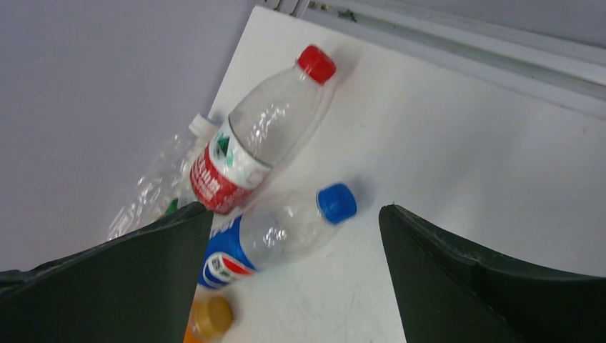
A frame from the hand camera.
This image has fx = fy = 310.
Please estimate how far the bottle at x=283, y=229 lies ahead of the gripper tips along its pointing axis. About 0.053 m, forward only.
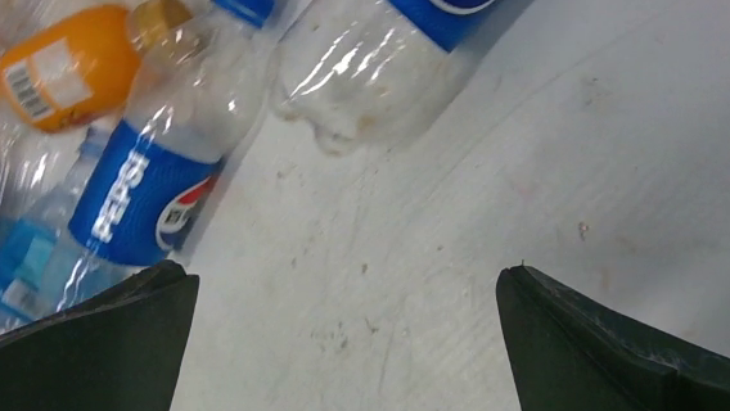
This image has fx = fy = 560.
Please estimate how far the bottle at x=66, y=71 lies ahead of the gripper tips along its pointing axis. About 0.186 m, forward only.
